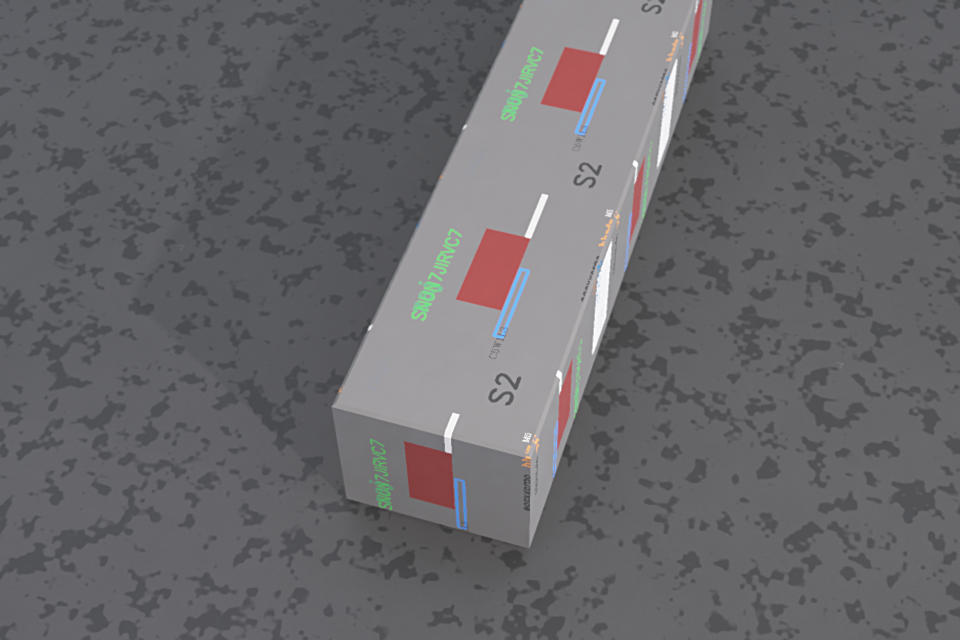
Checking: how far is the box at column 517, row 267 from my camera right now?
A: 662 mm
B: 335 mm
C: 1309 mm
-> B
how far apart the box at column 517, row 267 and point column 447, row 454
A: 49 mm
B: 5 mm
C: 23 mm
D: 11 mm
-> A
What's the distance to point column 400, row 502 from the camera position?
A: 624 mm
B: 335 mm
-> B
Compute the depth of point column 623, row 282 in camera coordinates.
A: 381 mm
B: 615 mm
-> A
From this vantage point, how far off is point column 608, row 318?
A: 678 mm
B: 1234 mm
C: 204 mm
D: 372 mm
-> D
